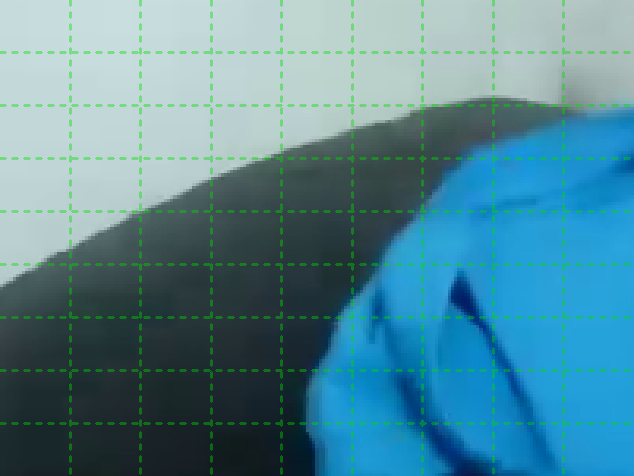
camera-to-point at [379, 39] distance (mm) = 591
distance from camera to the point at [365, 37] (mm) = 580
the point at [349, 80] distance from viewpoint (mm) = 595
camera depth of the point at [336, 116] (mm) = 604
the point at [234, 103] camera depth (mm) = 531
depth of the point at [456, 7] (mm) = 626
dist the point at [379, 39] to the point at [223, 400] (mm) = 512
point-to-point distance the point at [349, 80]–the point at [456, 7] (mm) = 202
